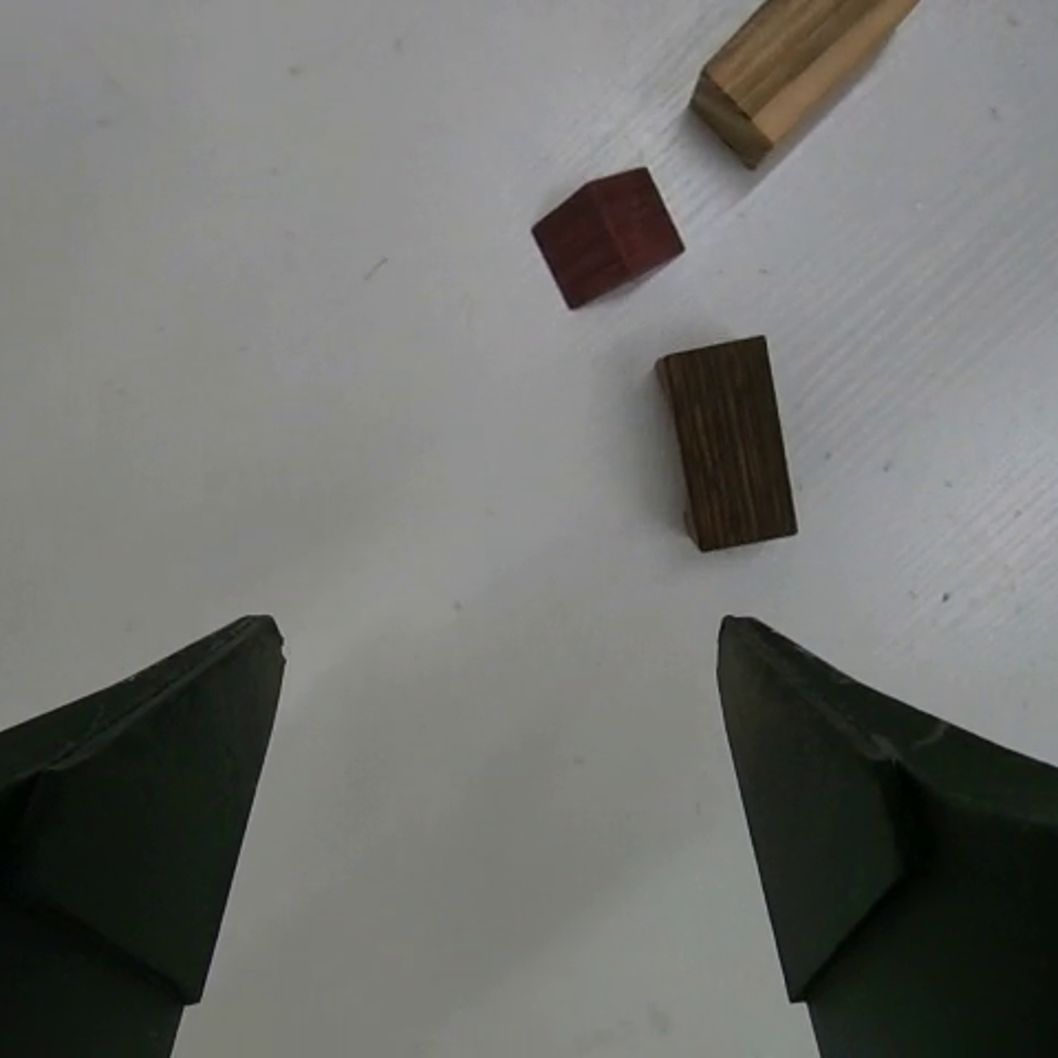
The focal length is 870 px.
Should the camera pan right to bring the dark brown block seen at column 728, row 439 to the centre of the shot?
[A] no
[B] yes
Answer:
[B] yes
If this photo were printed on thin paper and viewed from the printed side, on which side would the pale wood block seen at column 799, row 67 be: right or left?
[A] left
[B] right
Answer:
[B] right
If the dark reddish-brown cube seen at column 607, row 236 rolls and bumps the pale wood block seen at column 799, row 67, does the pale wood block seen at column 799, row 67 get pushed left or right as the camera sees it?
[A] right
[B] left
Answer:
[A] right
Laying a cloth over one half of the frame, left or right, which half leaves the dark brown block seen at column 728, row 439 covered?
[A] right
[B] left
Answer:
[A] right
